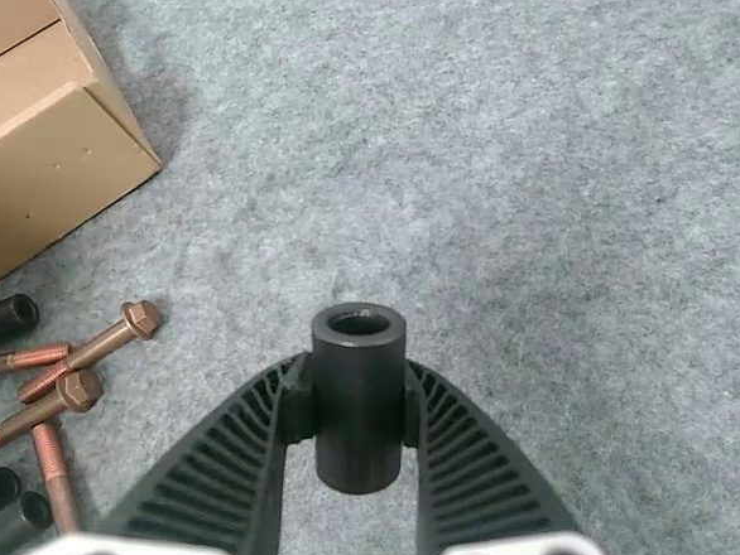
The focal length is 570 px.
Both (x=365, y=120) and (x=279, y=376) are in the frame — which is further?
(x=365, y=120)

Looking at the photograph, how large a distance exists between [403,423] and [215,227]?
0.654ft

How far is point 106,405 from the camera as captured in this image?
10.44 inches

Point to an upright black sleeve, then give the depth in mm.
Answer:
[358,419], 119 mm

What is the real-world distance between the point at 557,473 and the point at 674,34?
21.9 cm

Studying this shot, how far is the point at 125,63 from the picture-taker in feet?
1.216

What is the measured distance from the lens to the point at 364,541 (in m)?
0.216

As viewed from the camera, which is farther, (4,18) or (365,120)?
(4,18)

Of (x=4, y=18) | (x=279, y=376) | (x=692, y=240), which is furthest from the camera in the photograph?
(x=4, y=18)

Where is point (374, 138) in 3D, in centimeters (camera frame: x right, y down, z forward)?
(0.2, -7.2, 29.6)

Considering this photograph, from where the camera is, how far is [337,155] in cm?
29.7

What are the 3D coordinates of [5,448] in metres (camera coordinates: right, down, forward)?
(-0.168, 0.079, 0.267)

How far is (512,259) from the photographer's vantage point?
25.0 centimetres

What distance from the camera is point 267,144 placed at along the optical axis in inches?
12.25

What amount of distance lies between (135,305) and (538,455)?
18.6 cm

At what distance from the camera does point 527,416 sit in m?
0.222

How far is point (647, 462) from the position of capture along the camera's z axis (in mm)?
205

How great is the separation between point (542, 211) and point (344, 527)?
6.17 inches
